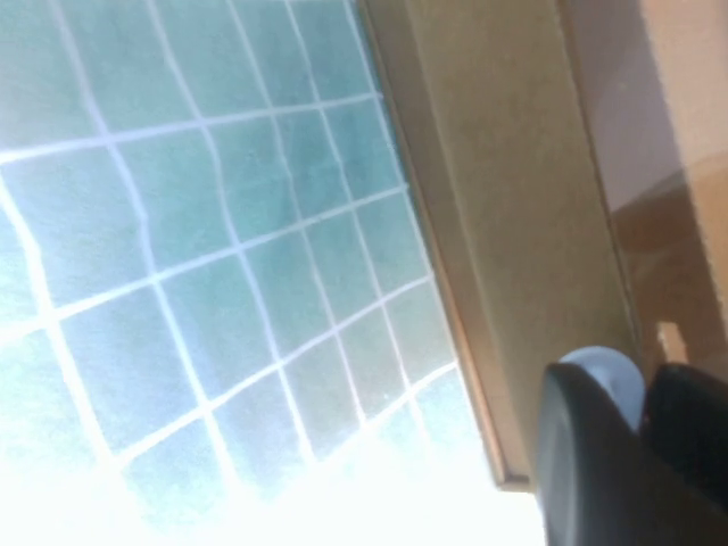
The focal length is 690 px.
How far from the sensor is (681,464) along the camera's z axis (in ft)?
0.34

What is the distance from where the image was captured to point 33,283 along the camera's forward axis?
21.1 centimetres

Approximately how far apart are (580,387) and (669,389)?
0.055 ft

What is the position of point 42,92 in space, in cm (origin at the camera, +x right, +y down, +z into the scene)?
(-10.0, -6.0, 22.2)

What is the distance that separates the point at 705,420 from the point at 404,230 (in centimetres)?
28.2

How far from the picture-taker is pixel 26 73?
219 mm

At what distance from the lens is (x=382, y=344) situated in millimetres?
347

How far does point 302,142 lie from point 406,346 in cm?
12.0

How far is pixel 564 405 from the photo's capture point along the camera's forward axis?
0.10m

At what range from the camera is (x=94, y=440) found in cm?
21.9

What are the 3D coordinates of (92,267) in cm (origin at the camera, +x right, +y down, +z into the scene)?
(-8.6, -0.4, 22.7)

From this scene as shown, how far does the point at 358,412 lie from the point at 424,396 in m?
0.06

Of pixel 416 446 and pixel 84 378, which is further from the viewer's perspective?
pixel 416 446

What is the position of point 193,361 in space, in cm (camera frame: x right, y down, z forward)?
(-5.9, 3.0, 25.3)

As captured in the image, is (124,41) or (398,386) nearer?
(124,41)

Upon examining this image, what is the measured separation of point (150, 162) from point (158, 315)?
56 mm

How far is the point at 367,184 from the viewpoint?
1.164 feet

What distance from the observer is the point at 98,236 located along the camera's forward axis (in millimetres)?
230

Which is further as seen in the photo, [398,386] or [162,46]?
[398,386]

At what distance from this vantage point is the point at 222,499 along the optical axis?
0.26 metres
